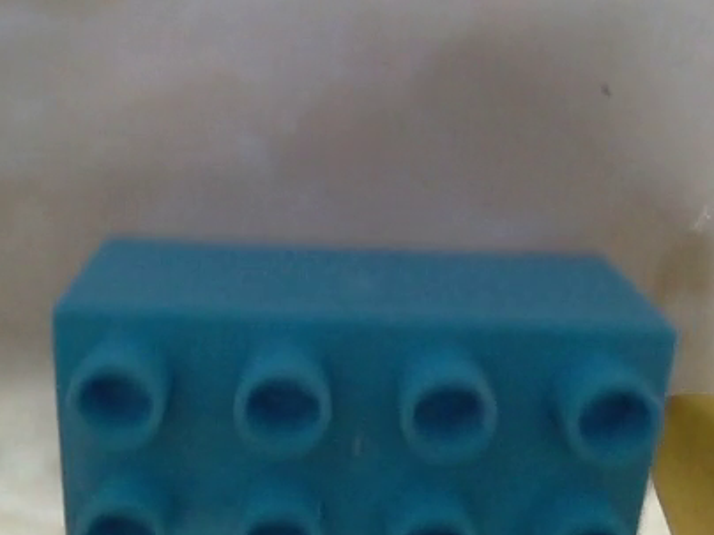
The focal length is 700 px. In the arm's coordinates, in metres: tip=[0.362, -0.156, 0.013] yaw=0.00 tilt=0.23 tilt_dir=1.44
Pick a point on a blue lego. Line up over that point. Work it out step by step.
Blue lego: at (276, 408)
Where the gripper would land: (319, 425)
Error right in the picture ≈ -0.005 m
Error up in the picture ≈ 0.015 m
Picture right, in the arm's axes = (cos(yaw), sin(yaw)) = (cos(0.00), sin(0.00)) = (1.000, 0.000)
Picture up, in the arm's axes = (-sin(yaw), cos(yaw)) = (0.000, 1.000)
Move = error right × picture right + error up × picture up = -0.005 × (1.000, 0.000) + 0.015 × (0.000, 1.000) = (-0.005, 0.015) m
New position = tip + move = (0.362, -0.156) + (-0.005, 0.015) = (0.357, -0.141) m
Distance to move = √((-0.005)² + 0.015²) = 0.016 m
Lined up already (within 0.02 m)? 0.016 < 0.02, so yes
